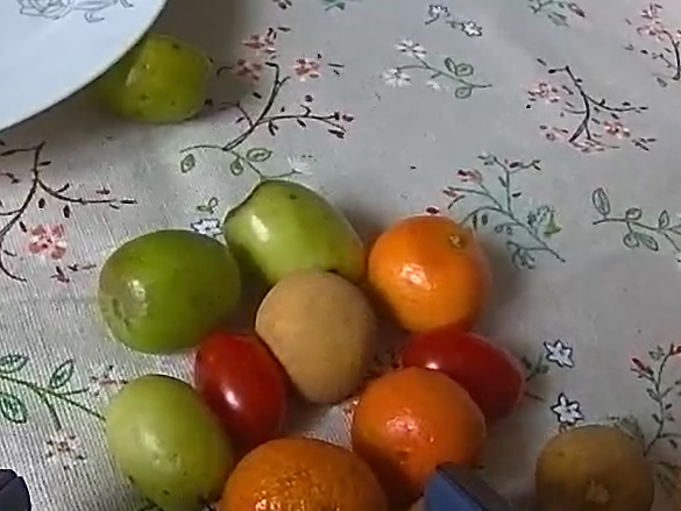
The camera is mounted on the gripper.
Q1. To grasp the green fruit seen at (169, 286), what opening width is needed? Round it.
A1. about 3 centimetres

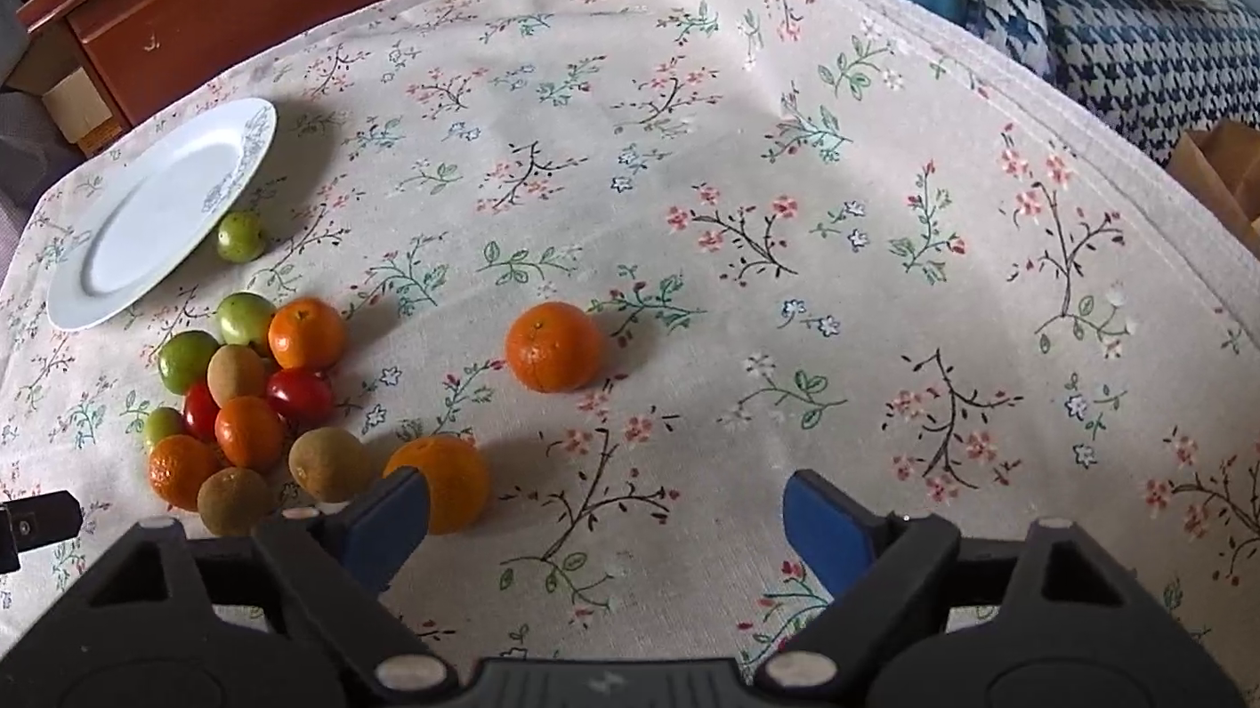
Q2. To grasp the biggest orange seen at (552, 344), what opening width is needed? Round it.
A2. about 3 centimetres

